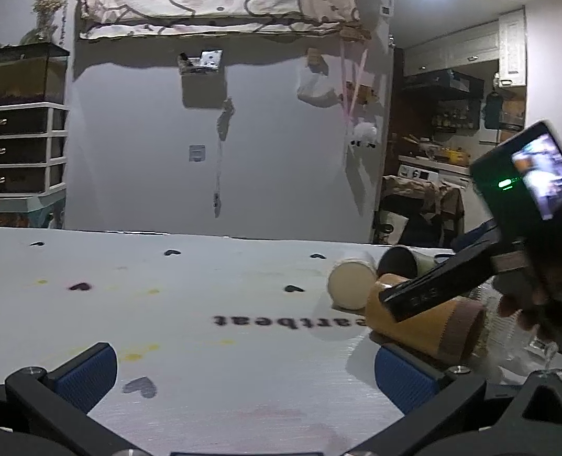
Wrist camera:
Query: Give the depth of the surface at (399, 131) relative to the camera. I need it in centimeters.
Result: I'd say 343.3 cm.
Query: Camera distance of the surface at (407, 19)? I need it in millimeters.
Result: Its depth is about 2496 mm.
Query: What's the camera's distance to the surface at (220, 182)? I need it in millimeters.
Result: Around 1302 mm.
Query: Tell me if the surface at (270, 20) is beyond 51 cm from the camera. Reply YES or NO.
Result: YES
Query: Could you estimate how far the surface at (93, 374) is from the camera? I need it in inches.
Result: Estimated at 4.3 in.
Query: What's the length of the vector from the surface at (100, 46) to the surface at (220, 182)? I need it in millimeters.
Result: The distance is about 639 mm.
